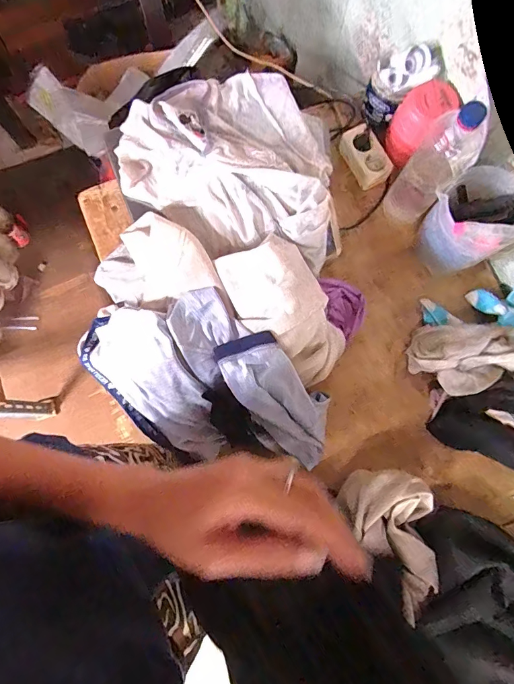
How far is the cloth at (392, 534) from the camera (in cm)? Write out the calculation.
Edges: (362, 470), (437, 593)
Physical span ~ 21.5 cm
Span in the image = sqrt((437 - 362)**2 + (593 - 470)**2) = 144 px
Focal length ~ 390 px
Distance from the camera = focal length * physical span / span in the image = 390 * 21.5 / 144 = 58.2 cm
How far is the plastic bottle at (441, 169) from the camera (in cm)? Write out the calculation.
Edges: (484, 103), (398, 222)
Physical span ~ 23.0 cm
Span in the image = sqrt((484 - 398)**2 + (222 - 103)**2) = 147 px
Distance from the camera = focal length * physical span / span in the image = 390 * 23.0 / 147 = 61.0 cm
